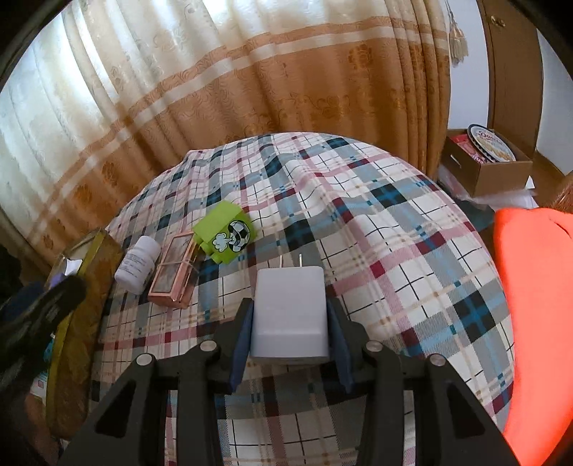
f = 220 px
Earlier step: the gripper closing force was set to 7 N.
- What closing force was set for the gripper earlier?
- 7 N
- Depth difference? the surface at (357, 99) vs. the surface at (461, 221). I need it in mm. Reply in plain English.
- The surface at (357, 99) sits 395 mm further back.
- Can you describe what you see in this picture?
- A black gripper holds a white block with two metal prongs over a table with a plaid cloth, where a green cube, a reddish-brown rectangular item and a small white cylinder also sit, with curtains behind and a bright red-orange surface to the right.
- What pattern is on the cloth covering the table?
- It has a plaid pattern of crossing stripes and checks.
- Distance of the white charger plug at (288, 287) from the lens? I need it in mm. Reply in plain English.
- Depth: 115 mm.
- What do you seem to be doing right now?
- I seem to be gripping a white two-pronged plug to pick it up or move it.
